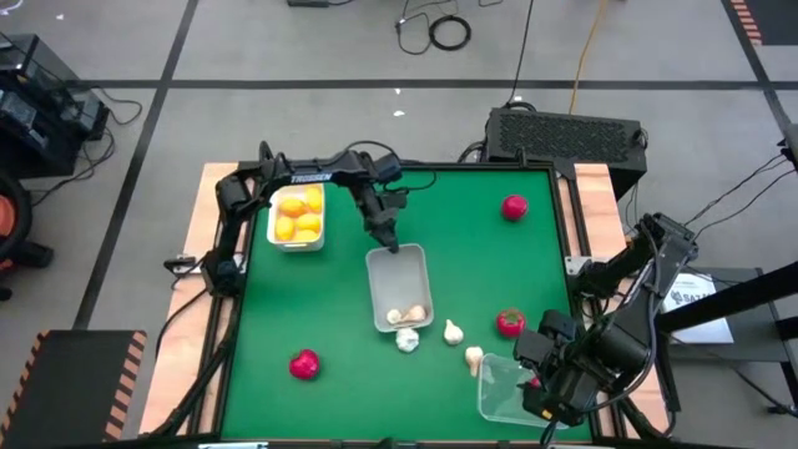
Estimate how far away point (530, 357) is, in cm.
65.1
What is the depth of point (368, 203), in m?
0.915
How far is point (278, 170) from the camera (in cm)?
74.7
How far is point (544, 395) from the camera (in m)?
0.653
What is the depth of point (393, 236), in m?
0.915
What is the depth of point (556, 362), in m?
0.638
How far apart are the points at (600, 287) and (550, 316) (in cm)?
22.8
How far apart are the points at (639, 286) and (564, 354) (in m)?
0.157
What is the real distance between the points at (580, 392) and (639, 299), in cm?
15.4
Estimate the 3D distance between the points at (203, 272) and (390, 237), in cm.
46.5
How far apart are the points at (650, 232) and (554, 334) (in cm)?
24.0
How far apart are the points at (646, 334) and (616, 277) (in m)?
0.325
